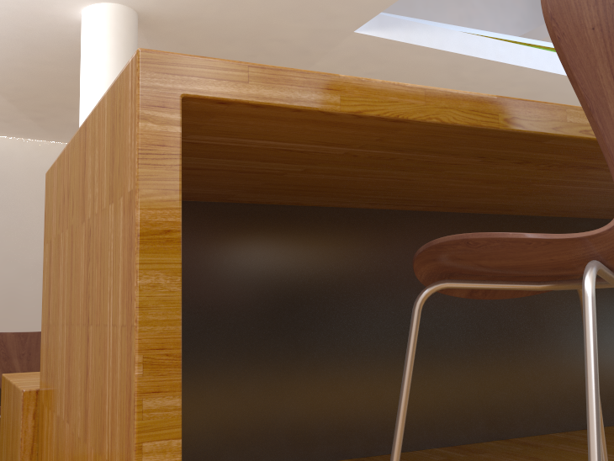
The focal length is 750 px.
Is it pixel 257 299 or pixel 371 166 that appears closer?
pixel 371 166

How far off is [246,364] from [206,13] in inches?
189

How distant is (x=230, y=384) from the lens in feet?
5.10

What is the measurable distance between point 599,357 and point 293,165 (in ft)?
4.02

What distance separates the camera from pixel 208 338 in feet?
5.07

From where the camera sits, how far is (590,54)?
74cm

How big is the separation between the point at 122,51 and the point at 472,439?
459cm

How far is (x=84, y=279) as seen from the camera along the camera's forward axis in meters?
1.03

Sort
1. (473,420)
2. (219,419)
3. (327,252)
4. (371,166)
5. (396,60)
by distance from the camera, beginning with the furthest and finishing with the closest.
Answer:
(396,60) > (473,420) > (327,252) > (219,419) > (371,166)

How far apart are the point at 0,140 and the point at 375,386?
8731 mm

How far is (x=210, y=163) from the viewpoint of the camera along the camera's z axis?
1177 millimetres

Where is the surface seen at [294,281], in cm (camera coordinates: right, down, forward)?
(-3, 11, 164)

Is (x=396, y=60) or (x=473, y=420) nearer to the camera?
(x=473, y=420)

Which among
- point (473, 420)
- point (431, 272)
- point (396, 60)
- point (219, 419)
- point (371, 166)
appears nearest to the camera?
point (431, 272)

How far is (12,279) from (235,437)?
27.7ft

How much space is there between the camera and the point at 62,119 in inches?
339

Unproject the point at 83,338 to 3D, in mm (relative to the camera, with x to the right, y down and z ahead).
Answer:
(-303, 146, 1020)

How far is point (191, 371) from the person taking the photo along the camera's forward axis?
1.52 m

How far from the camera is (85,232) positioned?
104 centimetres

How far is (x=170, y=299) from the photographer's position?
778 millimetres

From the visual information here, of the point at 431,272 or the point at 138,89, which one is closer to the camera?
the point at 138,89

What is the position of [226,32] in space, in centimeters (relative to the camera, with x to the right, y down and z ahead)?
(-68, -168, 627)

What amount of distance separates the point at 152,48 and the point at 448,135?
588 centimetres
